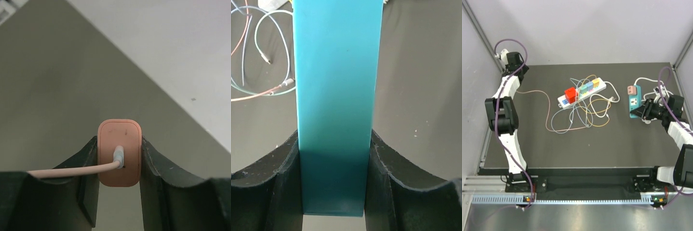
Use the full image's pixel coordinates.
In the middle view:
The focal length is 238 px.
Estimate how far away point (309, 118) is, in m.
0.10
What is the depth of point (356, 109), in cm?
9.3
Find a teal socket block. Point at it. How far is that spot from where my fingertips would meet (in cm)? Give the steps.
Where the fingertips would meet: at (335, 129), depth ≈ 14.9 cm
Teal socket block: at (336, 41), depth ≈ 8.4 cm
Forward = object depth - fingertip depth = 8.4 - 14.9 = -6.5 cm
Right of the fingertips ≈ 0.2 cm
Down from the fingertips ≈ -4.0 cm
Distance = √(forward² + right² + down²) = √((-6.5)² + 0.2² + (-4.0)²) = 7.6 cm
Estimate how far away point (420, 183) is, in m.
0.06
